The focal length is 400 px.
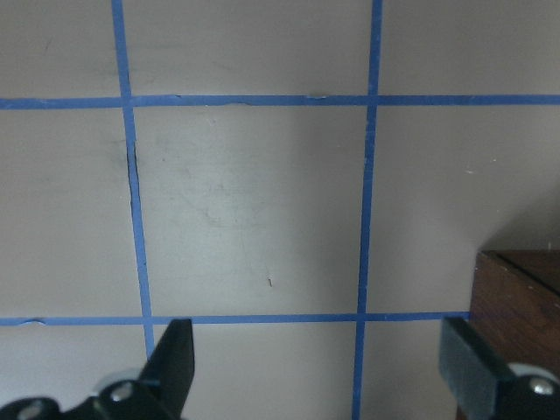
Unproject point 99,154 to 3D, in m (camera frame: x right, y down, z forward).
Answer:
(-0.187, -0.055, 0.409)

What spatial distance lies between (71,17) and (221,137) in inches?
7.05

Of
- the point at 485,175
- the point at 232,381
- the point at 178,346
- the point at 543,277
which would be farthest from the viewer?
the point at 232,381

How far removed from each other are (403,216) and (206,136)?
223mm

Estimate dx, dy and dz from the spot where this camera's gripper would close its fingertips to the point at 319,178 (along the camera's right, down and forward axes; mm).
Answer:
(26, -91, 260)

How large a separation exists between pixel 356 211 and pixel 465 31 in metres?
0.205

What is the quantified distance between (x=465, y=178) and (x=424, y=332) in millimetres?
179

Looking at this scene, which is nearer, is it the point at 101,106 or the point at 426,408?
the point at 101,106

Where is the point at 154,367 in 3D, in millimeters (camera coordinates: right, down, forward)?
(-37, 45, 115)

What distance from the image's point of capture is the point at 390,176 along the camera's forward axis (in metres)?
0.422

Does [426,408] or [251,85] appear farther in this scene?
[426,408]

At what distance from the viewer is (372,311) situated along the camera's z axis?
1.494ft

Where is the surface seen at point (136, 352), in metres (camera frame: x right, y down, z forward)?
(-0.167, 0.162, 0.458)

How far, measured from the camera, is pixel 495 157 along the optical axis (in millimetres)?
420

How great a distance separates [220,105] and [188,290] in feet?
0.661

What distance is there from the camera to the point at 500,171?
42.4cm

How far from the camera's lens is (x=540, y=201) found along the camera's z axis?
0.431 metres

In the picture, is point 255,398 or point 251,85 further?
point 255,398

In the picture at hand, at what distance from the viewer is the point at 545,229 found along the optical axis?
439 millimetres

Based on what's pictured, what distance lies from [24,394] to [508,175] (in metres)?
0.594

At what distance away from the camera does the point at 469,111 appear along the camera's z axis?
40.9cm

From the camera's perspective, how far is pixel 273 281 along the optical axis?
0.444m

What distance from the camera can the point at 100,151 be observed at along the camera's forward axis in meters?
0.409

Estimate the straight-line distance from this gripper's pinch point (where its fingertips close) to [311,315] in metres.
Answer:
0.301

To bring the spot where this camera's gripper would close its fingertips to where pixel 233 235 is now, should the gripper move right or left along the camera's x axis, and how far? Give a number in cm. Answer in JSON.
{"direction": "left", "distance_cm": 6.6}

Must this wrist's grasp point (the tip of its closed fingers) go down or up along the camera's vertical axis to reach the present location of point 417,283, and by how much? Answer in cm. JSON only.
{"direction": "down", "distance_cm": 2.5}

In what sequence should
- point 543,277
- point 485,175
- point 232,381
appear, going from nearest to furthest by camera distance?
1. point 543,277
2. point 485,175
3. point 232,381
